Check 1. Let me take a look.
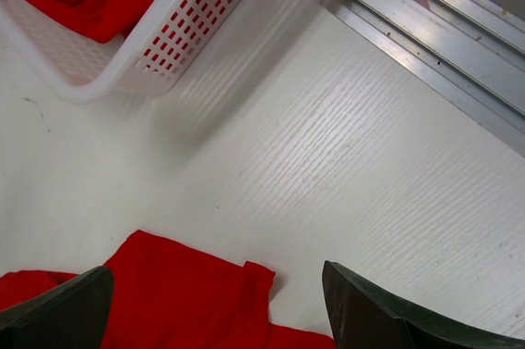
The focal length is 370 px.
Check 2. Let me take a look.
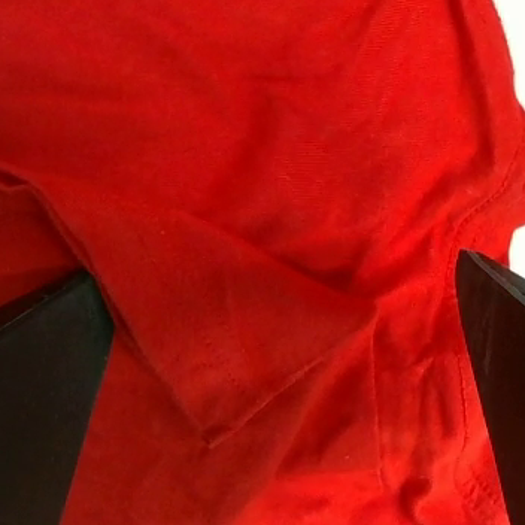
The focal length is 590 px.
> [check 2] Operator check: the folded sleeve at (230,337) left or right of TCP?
Left.
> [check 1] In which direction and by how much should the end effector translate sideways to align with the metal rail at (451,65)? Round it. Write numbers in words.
Sixteen centimetres to the right.
